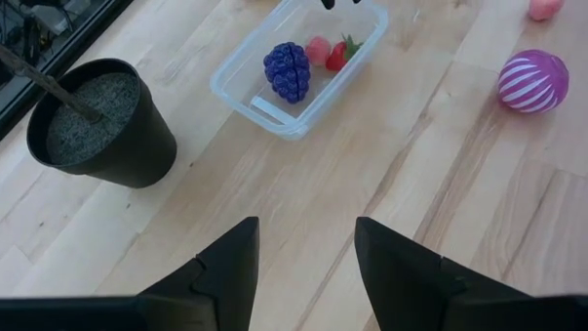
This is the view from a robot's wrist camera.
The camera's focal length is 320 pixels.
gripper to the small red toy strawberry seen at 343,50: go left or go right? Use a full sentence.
To reach the small red toy strawberry seen at 343,50, the hand has to go right.
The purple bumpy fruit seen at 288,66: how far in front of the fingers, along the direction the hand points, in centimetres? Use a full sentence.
The forward distance from the fingertips along the gripper's axis to the purple bumpy fruit seen at 288,66 is 24.9 centimetres.
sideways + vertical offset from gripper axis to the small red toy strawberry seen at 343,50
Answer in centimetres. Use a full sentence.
The gripper should go 5.6 centimetres to the right and 7.0 centimetres up.
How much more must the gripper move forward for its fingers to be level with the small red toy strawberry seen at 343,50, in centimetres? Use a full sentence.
In the gripper's forward direction, the gap from the tips to the small red toy strawberry seen at 343,50 measures 26.5 centimetres.
